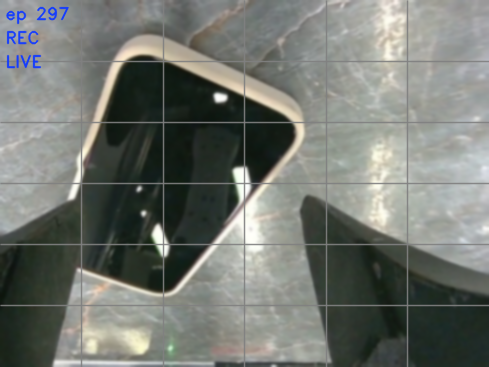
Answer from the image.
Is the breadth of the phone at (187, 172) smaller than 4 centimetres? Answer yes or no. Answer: No
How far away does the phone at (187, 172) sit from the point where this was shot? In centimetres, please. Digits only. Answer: 16.5
